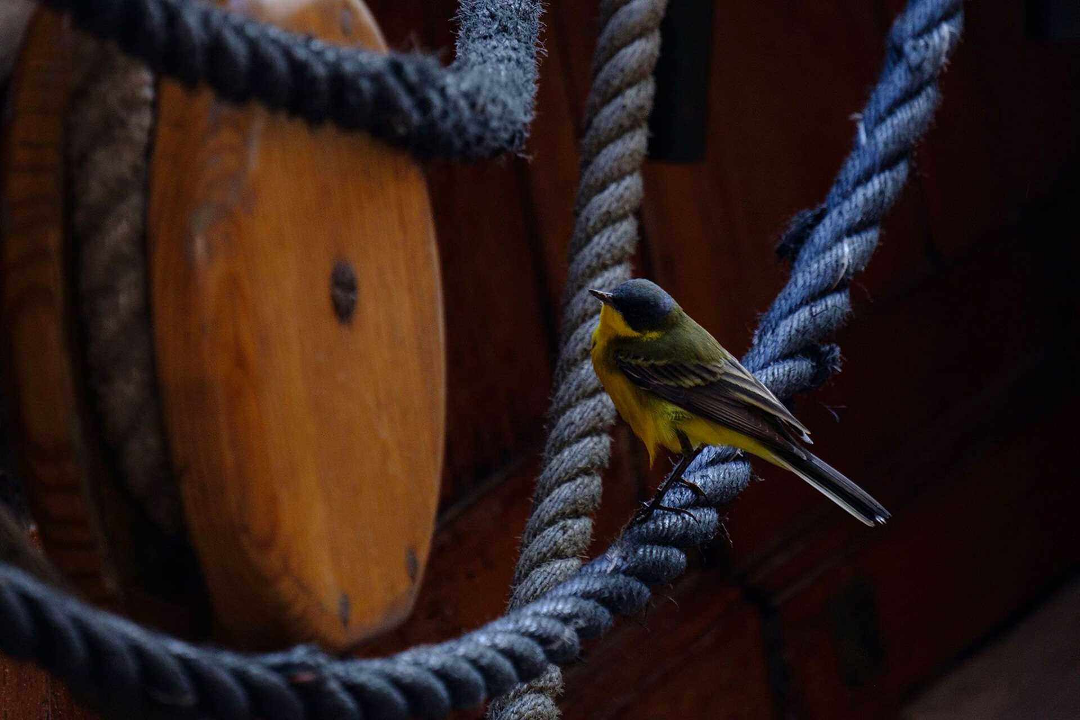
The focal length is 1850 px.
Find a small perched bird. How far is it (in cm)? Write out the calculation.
Position in the image: (700, 394)
Edges: (590, 291), (879, 523)
Size in pixels = sqrt((879 - 590)^2 + (523 - 291)^2) = 371 px
Physical size ≈ 15.0 cm
Depth = focal length * physical size / size in pixels = 1850 * 15.0 / 371 = 74.8 cm
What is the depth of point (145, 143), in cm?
50.5
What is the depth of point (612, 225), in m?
0.69
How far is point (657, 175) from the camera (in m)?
0.89
